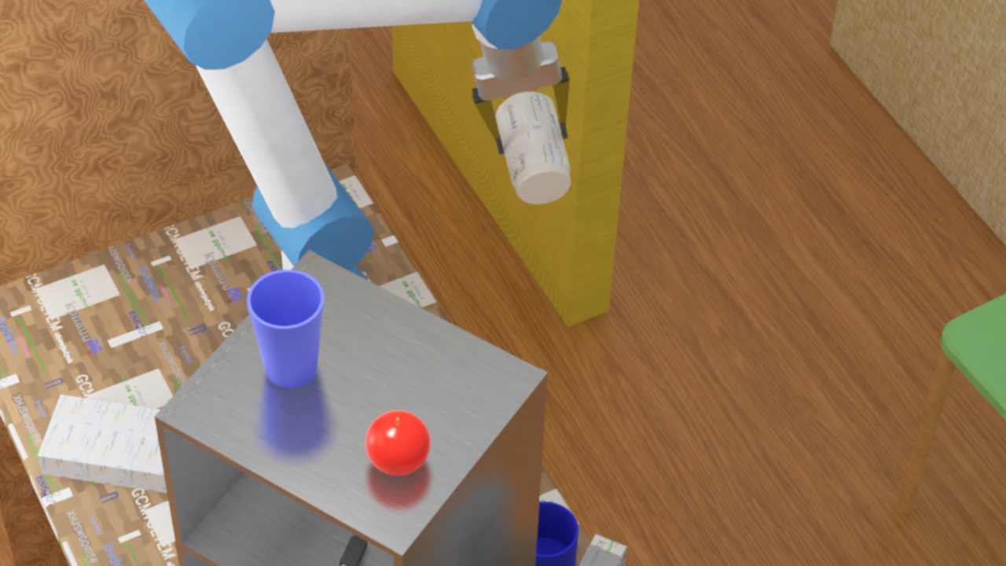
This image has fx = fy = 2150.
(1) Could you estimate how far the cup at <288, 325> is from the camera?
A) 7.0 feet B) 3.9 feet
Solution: A
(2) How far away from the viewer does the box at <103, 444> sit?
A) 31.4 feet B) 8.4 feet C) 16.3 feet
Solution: B
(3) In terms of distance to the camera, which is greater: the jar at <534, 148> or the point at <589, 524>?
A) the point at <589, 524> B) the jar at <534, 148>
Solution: A
